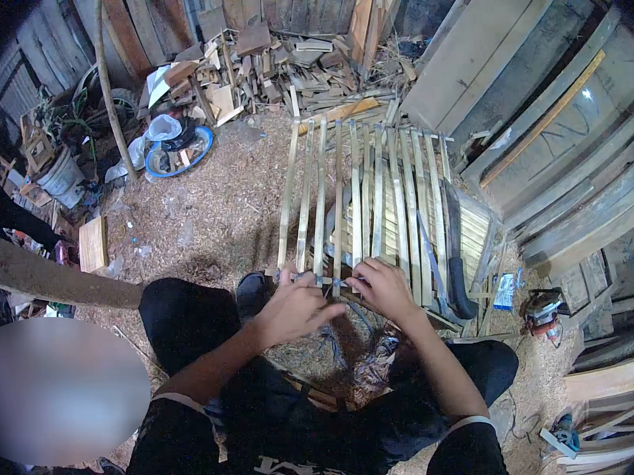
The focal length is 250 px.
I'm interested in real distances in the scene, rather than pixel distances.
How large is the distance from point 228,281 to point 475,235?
798 mm

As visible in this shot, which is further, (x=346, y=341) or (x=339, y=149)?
(x=346, y=341)

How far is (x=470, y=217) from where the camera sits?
544 millimetres

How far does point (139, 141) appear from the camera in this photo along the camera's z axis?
1.080 meters

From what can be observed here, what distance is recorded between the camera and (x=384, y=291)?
38.5cm

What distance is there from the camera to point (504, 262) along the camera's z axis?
845 mm

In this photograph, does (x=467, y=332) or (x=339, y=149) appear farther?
(x=467, y=332)

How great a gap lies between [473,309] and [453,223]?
0.209 m

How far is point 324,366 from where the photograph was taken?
73.3cm

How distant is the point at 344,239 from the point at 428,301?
22.7 cm

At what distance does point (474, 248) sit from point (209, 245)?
35.22 inches

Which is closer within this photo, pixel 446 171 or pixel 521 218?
pixel 446 171

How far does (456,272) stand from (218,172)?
1.039 m

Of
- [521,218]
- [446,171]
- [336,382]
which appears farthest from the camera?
[521,218]

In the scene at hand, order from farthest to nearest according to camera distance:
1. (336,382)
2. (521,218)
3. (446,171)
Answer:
(521,218)
(336,382)
(446,171)

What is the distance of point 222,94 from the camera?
3.587 feet

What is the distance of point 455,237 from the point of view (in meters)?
0.498

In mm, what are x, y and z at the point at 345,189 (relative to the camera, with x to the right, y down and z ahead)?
(67, -114, 567)

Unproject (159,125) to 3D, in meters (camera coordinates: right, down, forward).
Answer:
(-0.750, -0.532, 0.892)

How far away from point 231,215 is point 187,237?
0.688ft

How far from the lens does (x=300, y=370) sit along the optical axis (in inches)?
28.72

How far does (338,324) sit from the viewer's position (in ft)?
2.546

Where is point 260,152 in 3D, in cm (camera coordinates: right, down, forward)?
(-26.7, -40.1, 108.5)
